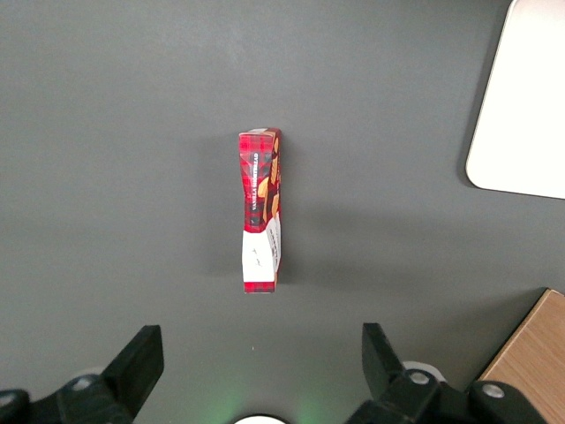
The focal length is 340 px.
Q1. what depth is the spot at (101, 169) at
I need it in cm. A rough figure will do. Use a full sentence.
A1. The distance from the camera to the spot at (101, 169) is 53 cm.

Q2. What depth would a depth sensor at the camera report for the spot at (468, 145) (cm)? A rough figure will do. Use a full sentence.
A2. The range from the camera to the spot at (468, 145) is 50 cm.

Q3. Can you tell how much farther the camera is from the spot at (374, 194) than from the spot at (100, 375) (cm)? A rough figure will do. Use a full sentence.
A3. How much farther the spot at (374, 194) is than the spot at (100, 375) from the camera: 41 cm.

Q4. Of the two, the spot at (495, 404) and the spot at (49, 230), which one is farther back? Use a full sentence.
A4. Of the spot at (495, 404) and the spot at (49, 230), the one sitting further away is the spot at (49, 230).

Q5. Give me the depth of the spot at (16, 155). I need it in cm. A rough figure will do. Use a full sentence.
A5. Looking through the camera, the spot at (16, 155) is about 52 cm away.

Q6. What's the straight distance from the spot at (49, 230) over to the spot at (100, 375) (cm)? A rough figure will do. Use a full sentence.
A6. The spot at (100, 375) lies at a distance from the spot at (49, 230) of about 55 cm.

